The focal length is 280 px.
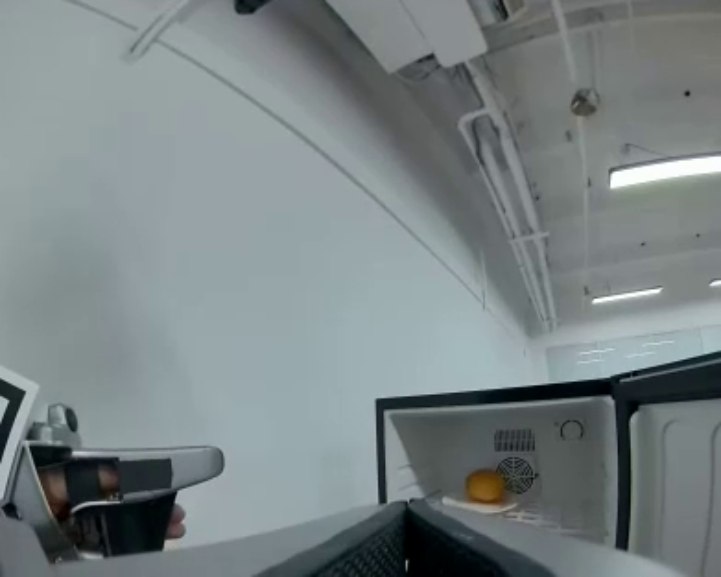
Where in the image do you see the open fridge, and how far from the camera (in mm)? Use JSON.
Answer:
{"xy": [506, 441], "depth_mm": 450}

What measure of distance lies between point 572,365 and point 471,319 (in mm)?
3058

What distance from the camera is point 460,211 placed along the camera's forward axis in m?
2.205

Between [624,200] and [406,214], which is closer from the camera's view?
[406,214]

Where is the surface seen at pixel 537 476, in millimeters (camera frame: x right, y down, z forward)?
(333, 349, 379)

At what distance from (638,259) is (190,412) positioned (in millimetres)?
4765

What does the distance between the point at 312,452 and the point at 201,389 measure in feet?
1.045

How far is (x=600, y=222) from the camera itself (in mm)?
2564

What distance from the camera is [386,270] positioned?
115.3 centimetres

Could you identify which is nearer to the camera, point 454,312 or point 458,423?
point 458,423

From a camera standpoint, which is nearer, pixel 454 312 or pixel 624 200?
pixel 454 312

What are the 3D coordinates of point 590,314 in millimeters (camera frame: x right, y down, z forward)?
(3583, 227, 3480)

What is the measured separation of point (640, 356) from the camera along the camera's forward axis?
2.669 meters

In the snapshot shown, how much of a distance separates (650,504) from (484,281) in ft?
7.690

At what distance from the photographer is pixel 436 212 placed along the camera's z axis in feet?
5.851

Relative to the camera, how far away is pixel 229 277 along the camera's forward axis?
64.3cm

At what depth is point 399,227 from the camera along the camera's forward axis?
134.0 centimetres

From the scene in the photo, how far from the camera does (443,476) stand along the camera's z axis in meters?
0.503

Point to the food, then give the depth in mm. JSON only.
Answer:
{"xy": [482, 487], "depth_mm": 381}
